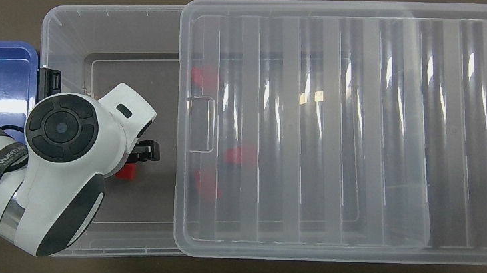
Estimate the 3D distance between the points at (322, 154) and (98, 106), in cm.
35.4
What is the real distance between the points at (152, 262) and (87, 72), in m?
0.378
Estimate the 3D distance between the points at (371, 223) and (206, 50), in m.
0.354
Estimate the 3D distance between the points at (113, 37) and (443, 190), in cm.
62.1
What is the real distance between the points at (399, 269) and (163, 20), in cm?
63.8
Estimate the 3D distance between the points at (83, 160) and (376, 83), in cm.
47.0
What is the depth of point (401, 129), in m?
0.681
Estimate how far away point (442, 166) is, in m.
0.683
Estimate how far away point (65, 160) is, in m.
0.440
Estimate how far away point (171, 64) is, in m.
0.873
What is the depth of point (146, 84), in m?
0.871
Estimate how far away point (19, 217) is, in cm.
46.6
